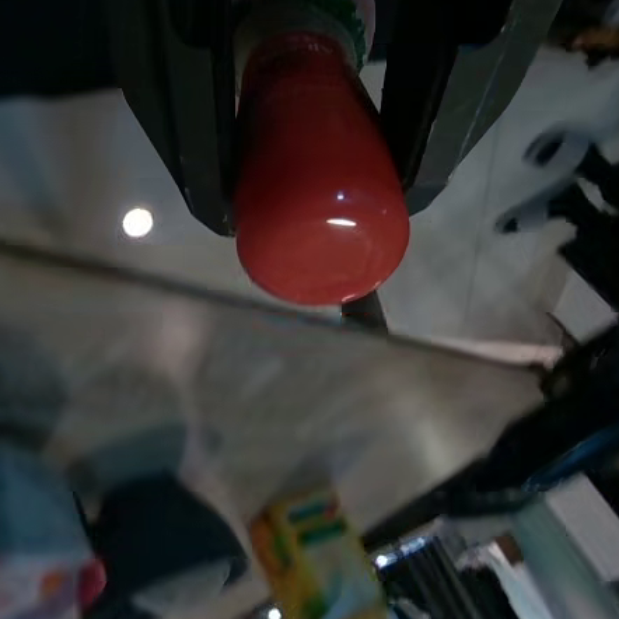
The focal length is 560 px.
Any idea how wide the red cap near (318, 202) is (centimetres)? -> 2.2
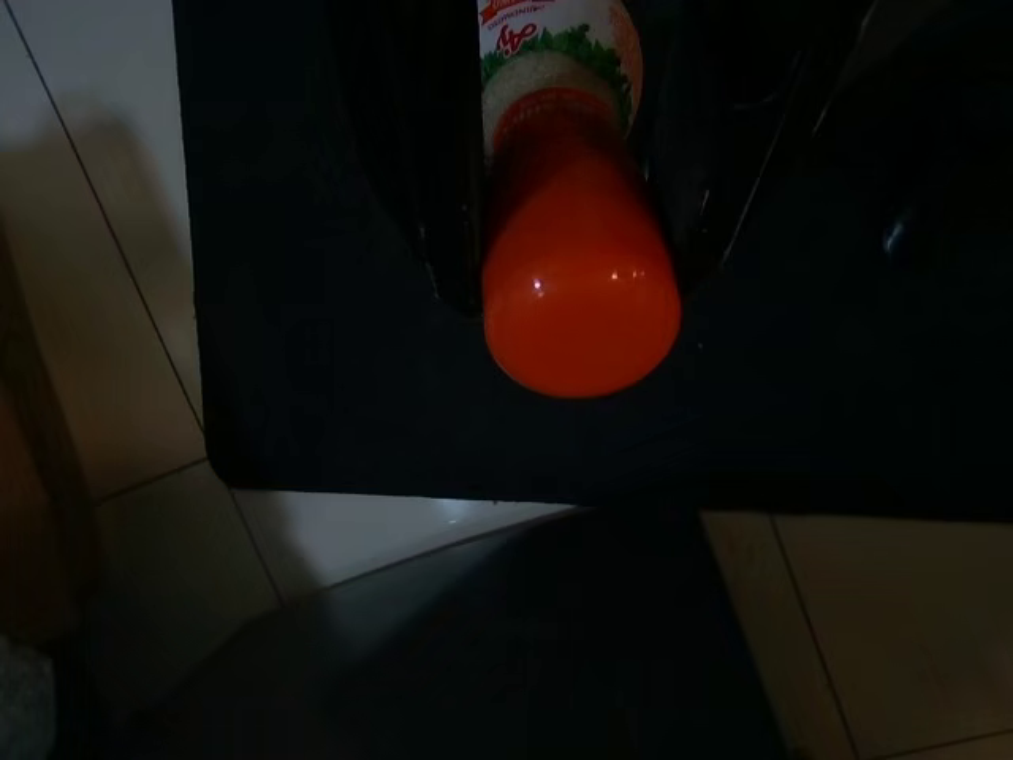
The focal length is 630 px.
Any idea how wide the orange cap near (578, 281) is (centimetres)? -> 2.2
